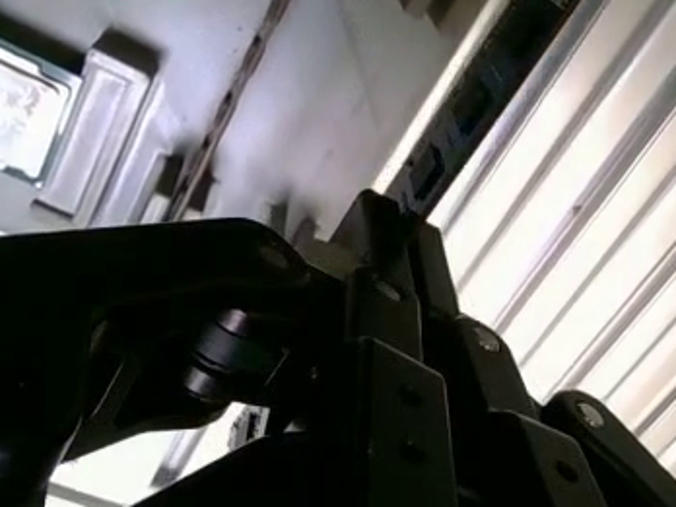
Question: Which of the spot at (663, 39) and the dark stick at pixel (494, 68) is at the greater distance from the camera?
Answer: The spot at (663, 39)

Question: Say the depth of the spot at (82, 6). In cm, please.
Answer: Approx. 21.0 centimetres

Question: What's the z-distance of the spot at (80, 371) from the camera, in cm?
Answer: Approx. 7.9 centimetres

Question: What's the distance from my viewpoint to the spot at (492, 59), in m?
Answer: Approx. 0.138 metres

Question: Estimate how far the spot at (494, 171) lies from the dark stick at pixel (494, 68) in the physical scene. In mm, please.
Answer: Approx. 110 millimetres

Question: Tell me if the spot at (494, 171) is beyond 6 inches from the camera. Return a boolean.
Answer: True

